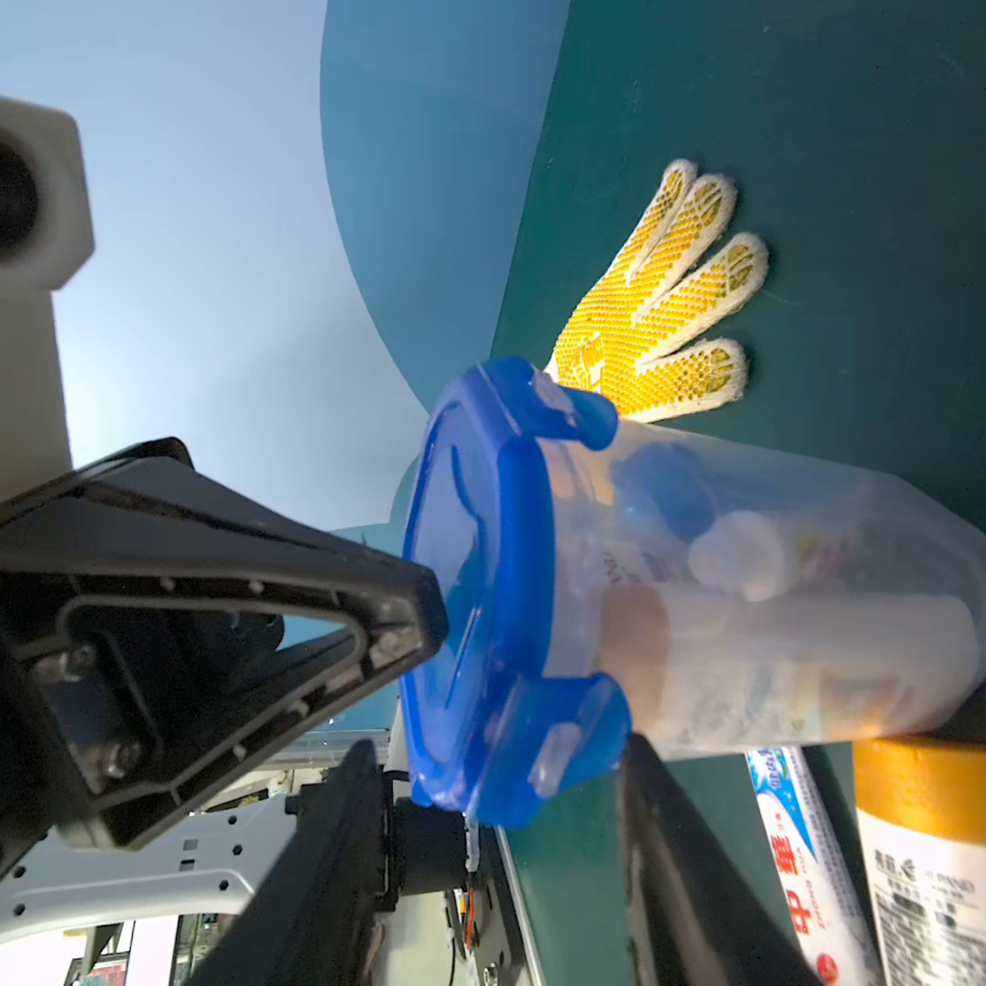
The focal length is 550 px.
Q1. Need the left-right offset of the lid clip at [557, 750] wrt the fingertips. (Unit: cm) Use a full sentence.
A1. The left-right offset of the lid clip at [557, 750] with respect to the end effector is 1.2 centimetres right.

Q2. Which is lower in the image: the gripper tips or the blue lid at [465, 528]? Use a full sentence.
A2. In the image, the gripper tips appear lower than the blue lid at [465, 528].

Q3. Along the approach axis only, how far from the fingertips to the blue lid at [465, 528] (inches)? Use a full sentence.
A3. The along-axis distance from the fingertips to the blue lid at [465, 528] works out to 1.3 inches.

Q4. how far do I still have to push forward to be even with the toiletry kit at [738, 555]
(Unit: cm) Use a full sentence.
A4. The along-axis distance from the fingertips to the toiletry kit at [738, 555] works out to 3.5 centimetres.

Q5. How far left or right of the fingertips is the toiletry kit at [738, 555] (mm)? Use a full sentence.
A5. To be in line with the toiletry kit at [738, 555], the fingertips should slide 53 millimetres right.

